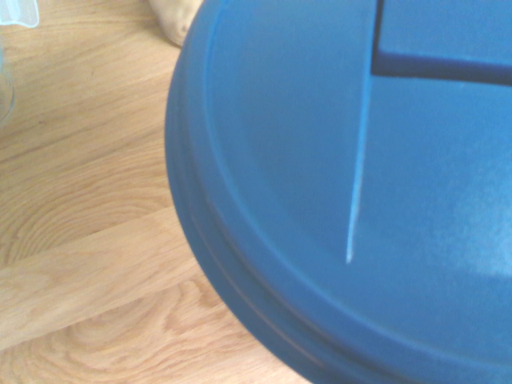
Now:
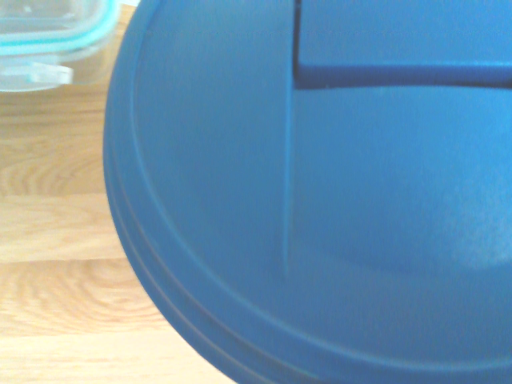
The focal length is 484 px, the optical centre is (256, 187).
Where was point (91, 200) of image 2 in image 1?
[48, 258]
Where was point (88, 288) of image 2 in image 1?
[77, 358]
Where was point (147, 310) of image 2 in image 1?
[152, 360]
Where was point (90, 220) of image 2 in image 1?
[54, 281]
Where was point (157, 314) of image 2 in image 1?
[165, 360]
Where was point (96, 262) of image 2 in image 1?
[77, 326]
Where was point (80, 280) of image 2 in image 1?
[65, 353]
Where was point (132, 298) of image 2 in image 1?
[131, 353]
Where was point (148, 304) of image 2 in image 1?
[151, 353]
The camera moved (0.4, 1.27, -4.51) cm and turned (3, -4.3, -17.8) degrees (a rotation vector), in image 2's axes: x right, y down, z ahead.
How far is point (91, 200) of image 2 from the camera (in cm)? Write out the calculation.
In image 1: (48, 258)
Lens distortion: small
Without the rotation = (48, 258) rotated by (-3, 4.3, 17.8) degrees = (73, 221)
Shift in y = 221 - 200 = 21 px
Pixels from centre = 221 - 187 = 34 px
Depth = (focal length × move down - pixels from centre × move ahead) / shift = (484 × 1.27 - 34 × (-4.51)) / 21 = (614.68 - (-153.34)) / 21 = 768.02 / 21 = 36.6 cm
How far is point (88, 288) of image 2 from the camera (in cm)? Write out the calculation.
In image 1: (77, 358)
Lens distortion: small
Without the rotation = (77, 358) rotated by (-3, 4.3, 17.8) degrees = (68, 324)
Shift in y = 324 - 288 = 36 px
Pixels from centre = 324 - 187 = 137 px
Depth = (focal length × move down - pixels from centre × move ahead) / shift = (484 × 1.27 - 137 × (-4.51)) / 36 = (614.68 - (-617.87)) / 36 = 1232.55 / 36 = 34.2 cm
